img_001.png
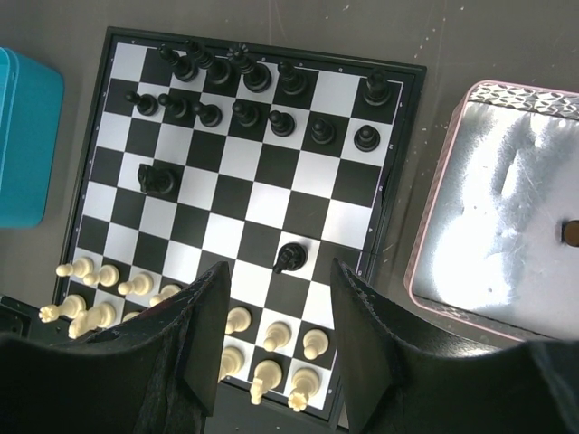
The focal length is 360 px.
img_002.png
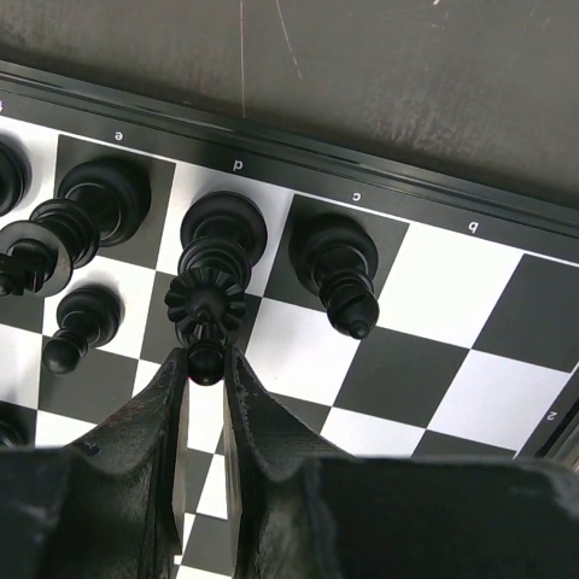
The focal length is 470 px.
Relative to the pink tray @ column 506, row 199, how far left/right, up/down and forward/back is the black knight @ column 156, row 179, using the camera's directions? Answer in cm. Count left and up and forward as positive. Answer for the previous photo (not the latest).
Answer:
[+29.7, +2.0, +3.1]
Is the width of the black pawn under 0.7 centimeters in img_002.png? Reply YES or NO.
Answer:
NO
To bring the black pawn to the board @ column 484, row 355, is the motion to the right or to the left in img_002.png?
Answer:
right
